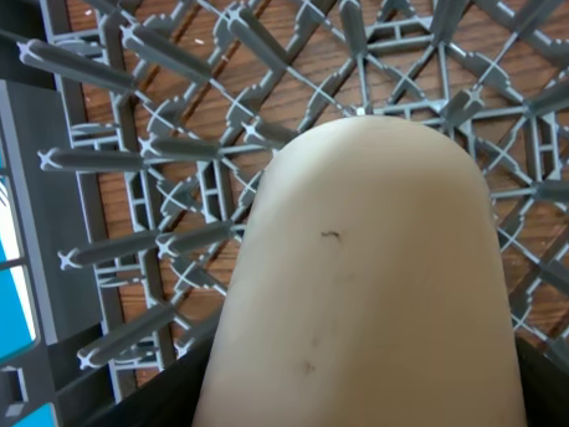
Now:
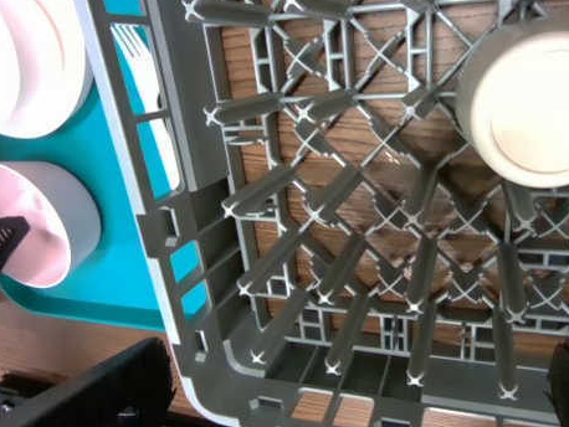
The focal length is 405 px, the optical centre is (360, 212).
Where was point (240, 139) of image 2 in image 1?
[114, 280]
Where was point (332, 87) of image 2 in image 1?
[208, 220]
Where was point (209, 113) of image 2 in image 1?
[64, 257]
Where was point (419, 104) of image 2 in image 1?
hidden
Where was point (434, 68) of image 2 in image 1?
hidden
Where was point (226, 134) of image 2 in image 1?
[100, 277]
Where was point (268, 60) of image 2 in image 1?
[145, 200]
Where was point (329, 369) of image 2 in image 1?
out of view
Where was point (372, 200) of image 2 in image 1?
hidden
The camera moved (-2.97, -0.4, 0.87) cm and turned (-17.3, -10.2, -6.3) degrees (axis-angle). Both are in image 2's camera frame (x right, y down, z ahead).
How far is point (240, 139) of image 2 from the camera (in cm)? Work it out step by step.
In image 1: (114, 280)
Lens distortion: small
Corrected for the turn = (114, 280) rotated by (17.3, 10.2, 6.3) degrees = (204, 135)
Shift in x = 204 - 240 = -36 px
Pixels from centre = 204 - 360 = -156 px
Depth = (focal length * move right - pixels from centre * move ahead) / shift = (405 * (-2.97) - (-156) * 0.87) / (-36) = (-1202.85 - (-135.72)) / (-36) = -1067.13 / (-36) = 29.6 cm
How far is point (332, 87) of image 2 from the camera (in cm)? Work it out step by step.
In image 1: (208, 220)
Lens distortion: small
Corrected for the turn = (208, 220) rotated by (17.3, 10.2, 6.3) degrees = (288, 84)
Shift in x = 288 - 332 = -44 px
Pixels from centre = 288 - 360 = -72 px
Depth = (focal length * move right - pixels from centre * move ahead) / shift = (405 * (-2.97) - (-72) * 0.87) / (-44) = (-1202.85 - (-62.64)) / (-44) = -1140.21 / (-44) = 25.9 cm
